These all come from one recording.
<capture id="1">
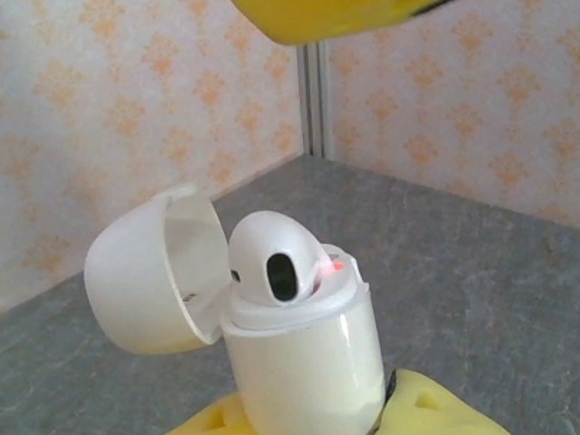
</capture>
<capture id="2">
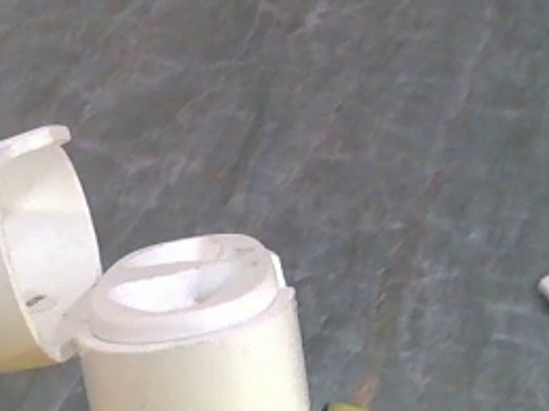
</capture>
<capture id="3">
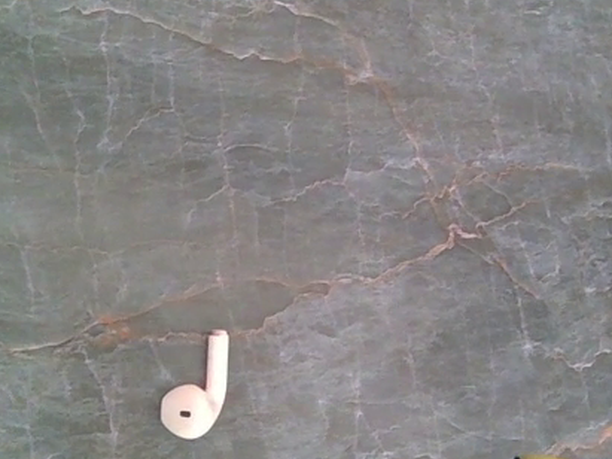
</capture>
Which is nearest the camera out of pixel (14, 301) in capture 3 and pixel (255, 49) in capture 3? pixel (14, 301) in capture 3
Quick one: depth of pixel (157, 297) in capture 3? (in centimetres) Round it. 18 cm
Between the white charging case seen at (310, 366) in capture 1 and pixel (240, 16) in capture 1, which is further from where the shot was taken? pixel (240, 16) in capture 1
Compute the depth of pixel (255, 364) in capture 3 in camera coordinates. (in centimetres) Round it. 19 cm
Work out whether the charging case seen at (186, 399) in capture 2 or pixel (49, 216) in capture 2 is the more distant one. pixel (49, 216) in capture 2
